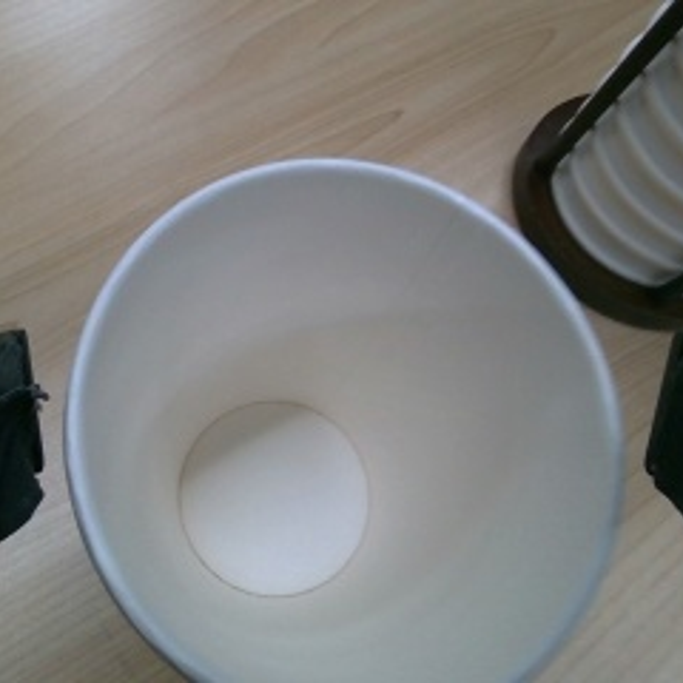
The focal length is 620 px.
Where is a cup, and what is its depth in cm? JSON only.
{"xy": [345, 428], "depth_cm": 19.1}
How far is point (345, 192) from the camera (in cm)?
11.4
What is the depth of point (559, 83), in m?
0.280
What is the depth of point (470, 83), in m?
0.273
